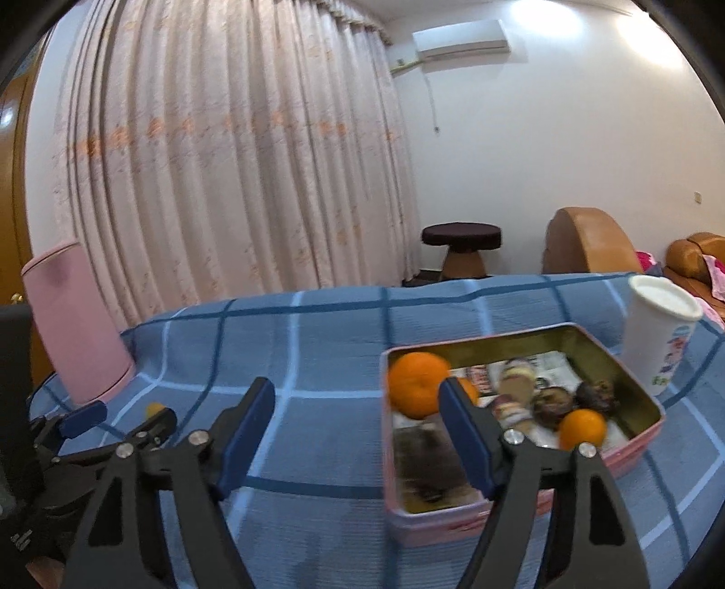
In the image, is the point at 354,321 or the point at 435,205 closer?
the point at 354,321

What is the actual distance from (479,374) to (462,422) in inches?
6.86

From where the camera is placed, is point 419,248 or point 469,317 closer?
point 469,317

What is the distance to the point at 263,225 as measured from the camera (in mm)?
1212

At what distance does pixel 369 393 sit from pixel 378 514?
12.3cm

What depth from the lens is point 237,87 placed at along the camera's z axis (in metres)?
0.90

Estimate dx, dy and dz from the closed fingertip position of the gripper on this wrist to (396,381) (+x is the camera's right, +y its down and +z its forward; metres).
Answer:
(0.027, 0.011, 0.050)

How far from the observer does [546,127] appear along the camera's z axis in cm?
142.2

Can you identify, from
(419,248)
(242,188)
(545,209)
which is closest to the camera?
(242,188)

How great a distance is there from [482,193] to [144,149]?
235.6cm

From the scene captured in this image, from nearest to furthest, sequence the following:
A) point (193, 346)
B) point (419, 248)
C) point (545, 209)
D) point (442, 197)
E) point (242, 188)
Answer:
point (193, 346) < point (242, 188) < point (545, 209) < point (442, 197) < point (419, 248)

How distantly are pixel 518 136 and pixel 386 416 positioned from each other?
2.43m

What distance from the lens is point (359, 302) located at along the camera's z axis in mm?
310

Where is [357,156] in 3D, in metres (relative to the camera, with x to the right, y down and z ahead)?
(0.022, -1.056, 1.706)

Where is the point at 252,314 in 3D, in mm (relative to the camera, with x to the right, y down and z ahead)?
(-127, 5, 329)

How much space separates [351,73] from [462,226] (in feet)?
4.81

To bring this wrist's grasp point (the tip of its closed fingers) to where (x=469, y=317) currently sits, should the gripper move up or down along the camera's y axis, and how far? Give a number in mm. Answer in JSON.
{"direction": "up", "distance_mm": 29}

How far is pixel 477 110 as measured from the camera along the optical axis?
168.4 cm

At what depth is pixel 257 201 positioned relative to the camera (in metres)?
1.16

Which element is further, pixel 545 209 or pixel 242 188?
pixel 545 209

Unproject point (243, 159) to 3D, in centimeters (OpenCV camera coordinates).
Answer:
(-50.3, -68.7, 105.6)

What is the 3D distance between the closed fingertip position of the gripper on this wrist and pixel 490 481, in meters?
0.08

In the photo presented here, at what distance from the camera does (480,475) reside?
6.2 centimetres

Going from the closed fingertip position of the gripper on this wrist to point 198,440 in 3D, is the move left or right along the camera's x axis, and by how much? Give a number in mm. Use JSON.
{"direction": "left", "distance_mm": 49}

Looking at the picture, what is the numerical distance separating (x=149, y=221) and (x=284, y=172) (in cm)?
66.8

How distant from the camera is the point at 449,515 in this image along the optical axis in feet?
0.31

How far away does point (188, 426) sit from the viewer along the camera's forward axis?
225 millimetres
